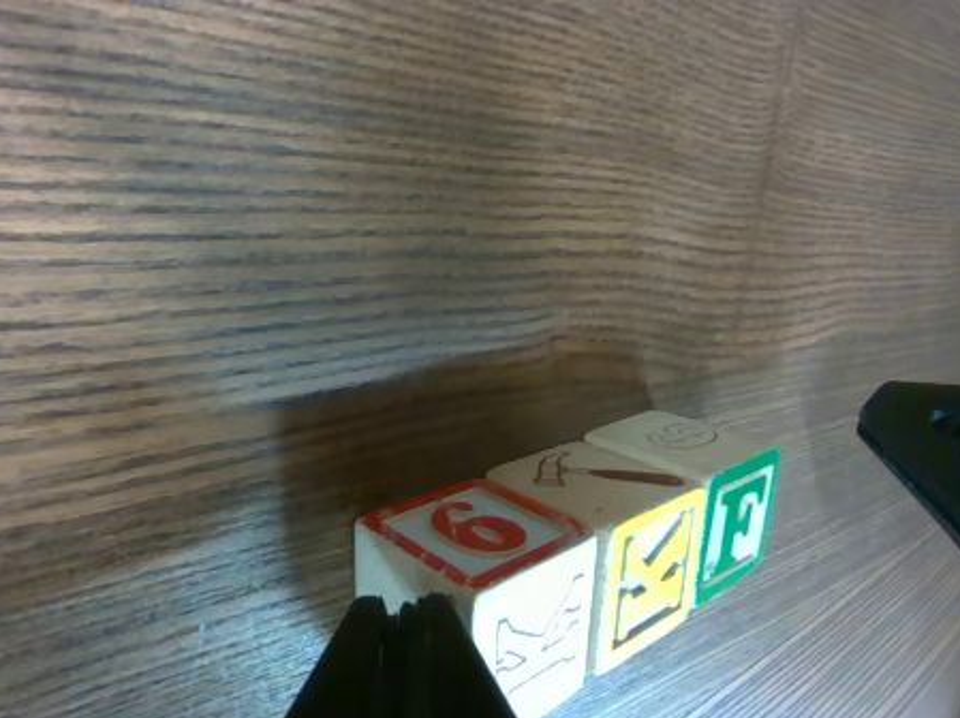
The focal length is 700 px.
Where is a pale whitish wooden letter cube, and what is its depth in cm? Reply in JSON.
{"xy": [473, 543], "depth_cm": 10.8}
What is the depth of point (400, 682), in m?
0.077
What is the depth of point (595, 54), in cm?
13.0
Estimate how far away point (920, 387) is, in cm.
18.6
